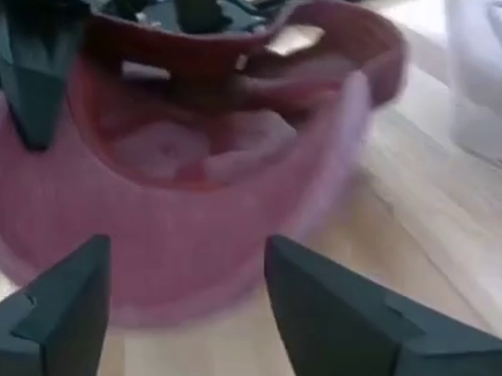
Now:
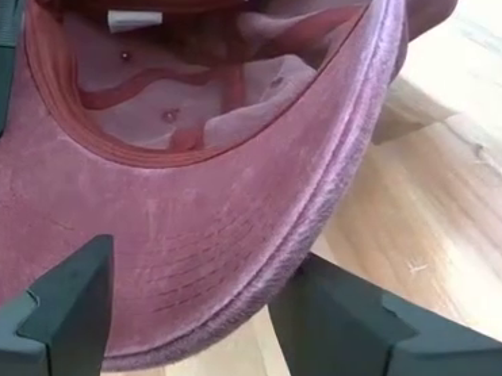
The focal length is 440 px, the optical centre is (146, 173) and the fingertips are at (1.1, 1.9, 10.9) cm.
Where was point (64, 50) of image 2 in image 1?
[91, 87]
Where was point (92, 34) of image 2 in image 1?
[104, 76]
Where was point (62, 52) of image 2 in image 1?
[90, 88]
